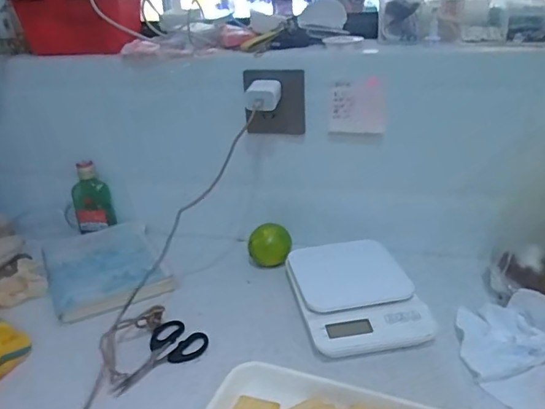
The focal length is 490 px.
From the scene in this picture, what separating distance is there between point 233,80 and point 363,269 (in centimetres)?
31.6

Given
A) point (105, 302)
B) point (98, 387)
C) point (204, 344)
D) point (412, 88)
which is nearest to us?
point (98, 387)

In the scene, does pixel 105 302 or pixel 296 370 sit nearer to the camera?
pixel 296 370

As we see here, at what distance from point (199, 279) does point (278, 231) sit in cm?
13.4

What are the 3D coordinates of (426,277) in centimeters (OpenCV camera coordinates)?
(23.5, 11.1, 74.7)

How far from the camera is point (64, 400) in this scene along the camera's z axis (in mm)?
507

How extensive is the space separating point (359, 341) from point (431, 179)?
315 mm

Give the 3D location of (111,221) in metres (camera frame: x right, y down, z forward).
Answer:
(-0.268, 0.028, 0.813)

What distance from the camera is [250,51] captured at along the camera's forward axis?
0.689 metres

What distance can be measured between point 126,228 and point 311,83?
0.383 meters

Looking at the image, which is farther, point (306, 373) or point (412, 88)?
point (412, 88)

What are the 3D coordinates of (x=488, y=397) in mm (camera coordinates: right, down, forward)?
(218, 195, 494)

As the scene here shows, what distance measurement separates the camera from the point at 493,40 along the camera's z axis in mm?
641

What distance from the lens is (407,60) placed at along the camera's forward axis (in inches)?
27.71

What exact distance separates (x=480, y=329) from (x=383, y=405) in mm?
174

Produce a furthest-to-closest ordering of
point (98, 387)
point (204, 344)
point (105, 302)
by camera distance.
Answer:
point (105, 302), point (204, 344), point (98, 387)

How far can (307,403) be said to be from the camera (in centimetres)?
48.2

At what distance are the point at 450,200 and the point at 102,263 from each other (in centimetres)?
52.6

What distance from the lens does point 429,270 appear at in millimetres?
747

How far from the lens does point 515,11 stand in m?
0.644

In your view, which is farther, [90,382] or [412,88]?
[412,88]

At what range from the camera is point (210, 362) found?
558 millimetres

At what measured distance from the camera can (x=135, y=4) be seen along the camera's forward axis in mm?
725
